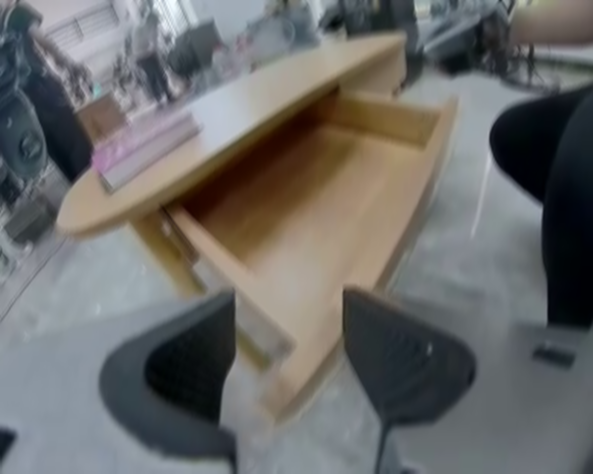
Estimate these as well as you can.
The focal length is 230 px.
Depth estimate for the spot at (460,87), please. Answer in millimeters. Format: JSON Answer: {"value_mm": 1077}
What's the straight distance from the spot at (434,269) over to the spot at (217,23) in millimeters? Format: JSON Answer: {"value_mm": 4246}
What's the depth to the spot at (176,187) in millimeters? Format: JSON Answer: {"value_mm": 207}
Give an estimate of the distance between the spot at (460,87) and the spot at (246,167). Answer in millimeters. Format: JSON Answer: {"value_mm": 1541}
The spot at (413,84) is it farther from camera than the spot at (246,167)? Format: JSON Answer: {"value": true}
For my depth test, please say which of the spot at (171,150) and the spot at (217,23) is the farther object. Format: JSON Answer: {"value": "spot at (217,23)"}
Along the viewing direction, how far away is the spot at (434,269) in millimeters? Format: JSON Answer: {"value_mm": 535}
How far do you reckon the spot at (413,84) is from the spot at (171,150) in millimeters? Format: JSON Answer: {"value_mm": 1667}
